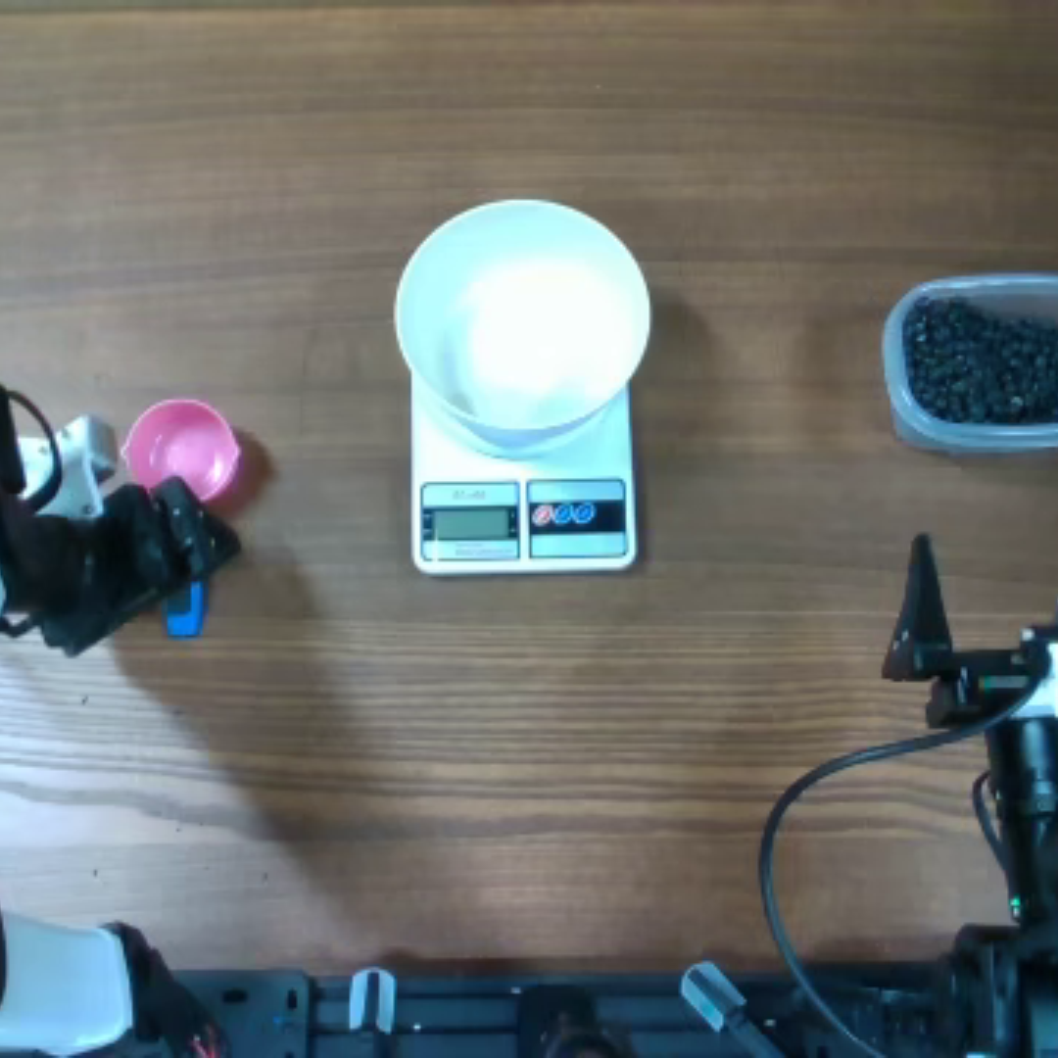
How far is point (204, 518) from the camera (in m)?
0.86
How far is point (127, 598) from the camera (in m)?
0.80
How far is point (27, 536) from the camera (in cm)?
69.0
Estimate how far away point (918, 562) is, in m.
0.73
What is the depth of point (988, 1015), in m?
0.64
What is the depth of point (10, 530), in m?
0.66
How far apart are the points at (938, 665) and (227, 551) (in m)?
0.44
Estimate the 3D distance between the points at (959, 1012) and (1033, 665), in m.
0.19
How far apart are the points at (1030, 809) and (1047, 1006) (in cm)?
9.4
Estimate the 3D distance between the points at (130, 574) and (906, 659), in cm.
44.6
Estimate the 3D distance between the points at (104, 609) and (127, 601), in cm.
1.8
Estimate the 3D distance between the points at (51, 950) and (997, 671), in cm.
47.8
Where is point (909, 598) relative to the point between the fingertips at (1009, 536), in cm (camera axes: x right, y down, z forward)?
-5.5, 3.4, 0.0
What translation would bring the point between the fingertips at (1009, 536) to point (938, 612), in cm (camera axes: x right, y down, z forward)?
-5.3, 4.0, -4.1
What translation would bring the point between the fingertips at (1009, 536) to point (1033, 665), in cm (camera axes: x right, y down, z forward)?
-1.1, 6.5, -6.0
